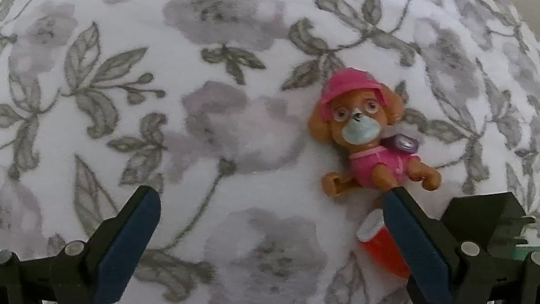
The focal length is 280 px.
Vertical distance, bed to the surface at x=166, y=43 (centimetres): 0.0
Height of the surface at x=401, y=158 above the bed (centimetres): 2.1
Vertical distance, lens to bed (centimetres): 14.2
